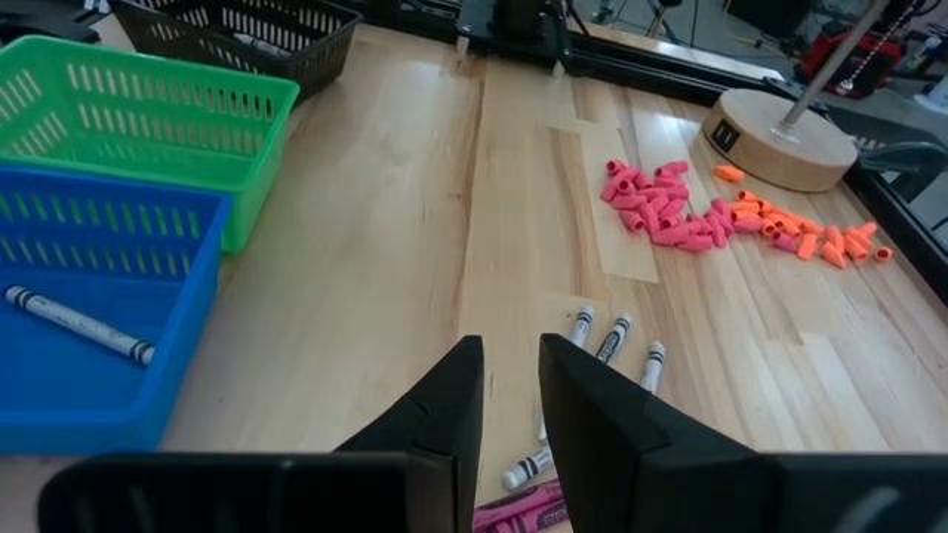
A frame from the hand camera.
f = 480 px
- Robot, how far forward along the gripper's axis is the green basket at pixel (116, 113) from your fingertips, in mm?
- 217 mm
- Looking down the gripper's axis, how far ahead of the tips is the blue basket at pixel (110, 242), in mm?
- 120 mm
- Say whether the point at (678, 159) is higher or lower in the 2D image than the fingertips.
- higher
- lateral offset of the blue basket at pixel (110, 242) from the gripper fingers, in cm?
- 18 cm left
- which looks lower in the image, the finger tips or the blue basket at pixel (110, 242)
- the finger tips
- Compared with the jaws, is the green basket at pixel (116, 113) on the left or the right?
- left
